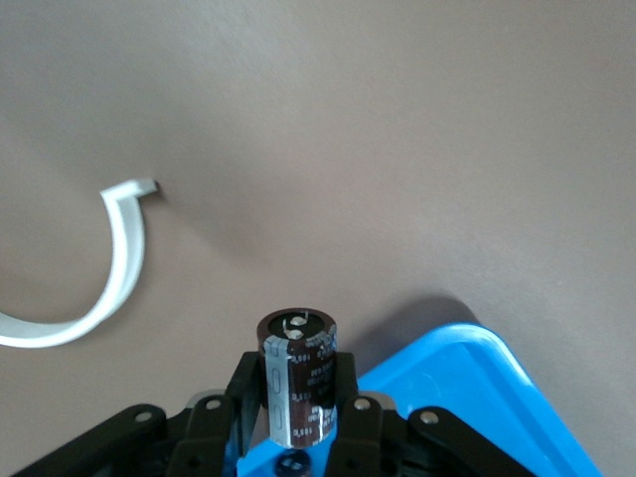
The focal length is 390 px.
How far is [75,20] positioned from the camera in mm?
249

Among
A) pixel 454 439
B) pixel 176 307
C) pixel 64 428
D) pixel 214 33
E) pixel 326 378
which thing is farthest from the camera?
pixel 64 428

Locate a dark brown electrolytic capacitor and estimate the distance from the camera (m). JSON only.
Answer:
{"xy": [297, 367], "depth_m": 0.133}

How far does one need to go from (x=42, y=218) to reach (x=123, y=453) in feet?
0.805

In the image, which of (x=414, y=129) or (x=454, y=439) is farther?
(x=414, y=129)

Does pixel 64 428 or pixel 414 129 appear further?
pixel 64 428

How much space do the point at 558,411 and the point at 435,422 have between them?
253 millimetres

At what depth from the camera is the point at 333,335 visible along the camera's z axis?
14.2 cm

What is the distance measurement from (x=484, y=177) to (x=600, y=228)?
90mm

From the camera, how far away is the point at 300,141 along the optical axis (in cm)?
26.0

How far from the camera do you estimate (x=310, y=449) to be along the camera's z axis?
304 mm

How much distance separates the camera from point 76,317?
292 millimetres

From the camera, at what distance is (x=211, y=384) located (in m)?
0.299

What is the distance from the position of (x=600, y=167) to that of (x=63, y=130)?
367mm

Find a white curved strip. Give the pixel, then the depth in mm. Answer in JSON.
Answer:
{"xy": [118, 269], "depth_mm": 258}

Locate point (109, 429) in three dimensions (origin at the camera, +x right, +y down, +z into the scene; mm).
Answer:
(-57, 51, 103)

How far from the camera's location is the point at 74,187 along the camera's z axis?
10.69 inches

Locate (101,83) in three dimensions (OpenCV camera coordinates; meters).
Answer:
(-0.147, -0.107, 0.257)

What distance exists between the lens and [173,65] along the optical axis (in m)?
0.253
